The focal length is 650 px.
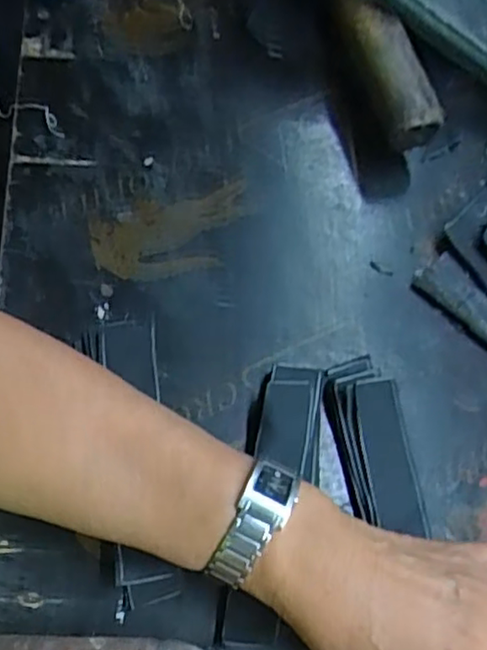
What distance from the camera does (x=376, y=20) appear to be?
458mm

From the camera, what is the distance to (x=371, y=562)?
0.27 m

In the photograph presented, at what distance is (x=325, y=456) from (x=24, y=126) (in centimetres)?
27.6

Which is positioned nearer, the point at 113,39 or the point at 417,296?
the point at 417,296

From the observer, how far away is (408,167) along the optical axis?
0.45 metres

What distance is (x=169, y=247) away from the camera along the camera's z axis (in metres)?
0.40

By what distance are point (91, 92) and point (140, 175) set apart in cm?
7.5

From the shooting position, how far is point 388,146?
0.44 metres

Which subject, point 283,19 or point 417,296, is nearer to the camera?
point 417,296

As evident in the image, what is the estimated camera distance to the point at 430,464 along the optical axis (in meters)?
0.36

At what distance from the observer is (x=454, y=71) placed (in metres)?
0.48

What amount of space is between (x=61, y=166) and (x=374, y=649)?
32.7 cm

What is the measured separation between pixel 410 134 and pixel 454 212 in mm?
53

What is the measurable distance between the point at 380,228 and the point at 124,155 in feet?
0.54

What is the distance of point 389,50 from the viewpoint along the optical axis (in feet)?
1.47

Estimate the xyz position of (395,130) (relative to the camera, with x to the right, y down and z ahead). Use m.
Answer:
(0.082, -0.104, 0.430)

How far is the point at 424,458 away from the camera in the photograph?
14.16 inches

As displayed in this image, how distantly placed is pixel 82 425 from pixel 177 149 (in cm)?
22.2

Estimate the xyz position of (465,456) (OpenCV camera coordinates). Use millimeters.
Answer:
(118, 75, 367)

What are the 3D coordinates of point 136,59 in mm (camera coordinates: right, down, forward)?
(-76, -167, 474)
